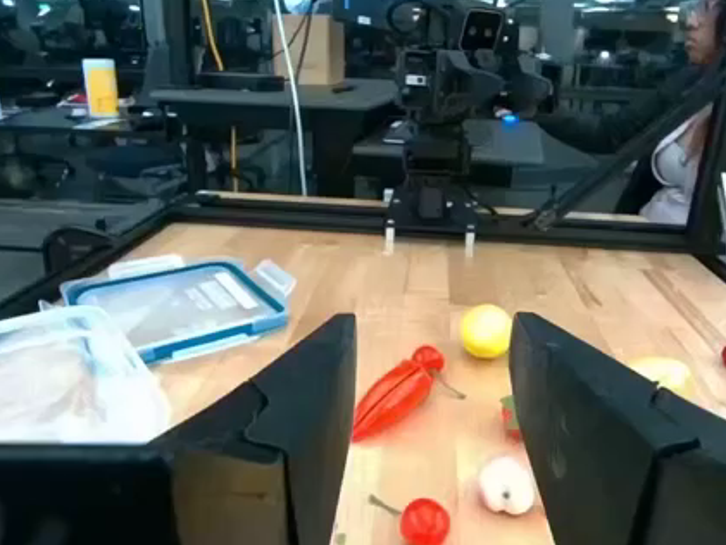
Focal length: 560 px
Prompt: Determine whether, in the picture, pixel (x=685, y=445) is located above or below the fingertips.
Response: Pixel (x=685, y=445) appears below the fingertips in the picture.

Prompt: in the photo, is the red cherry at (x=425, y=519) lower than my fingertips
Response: Yes.

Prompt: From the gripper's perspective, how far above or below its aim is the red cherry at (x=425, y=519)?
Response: To line the gripper up with the red cherry at (x=425, y=519) in its own frame, it must move 17.5 cm down.

